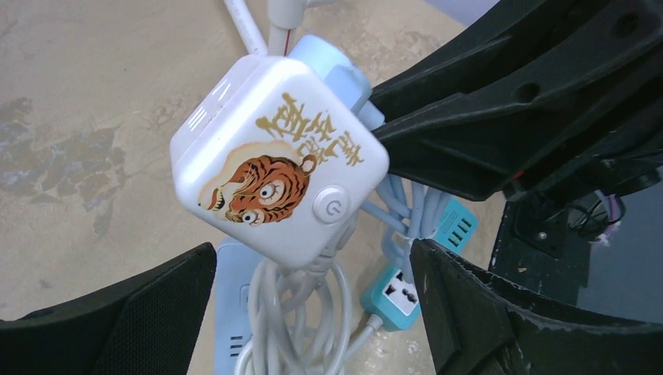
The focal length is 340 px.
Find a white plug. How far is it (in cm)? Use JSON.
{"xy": [279, 160], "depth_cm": 9.6}
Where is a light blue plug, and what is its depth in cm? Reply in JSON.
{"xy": [390, 298], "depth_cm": 31.5}
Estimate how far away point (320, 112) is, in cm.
9.7
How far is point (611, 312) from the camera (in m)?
0.404
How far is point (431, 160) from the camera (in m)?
0.163
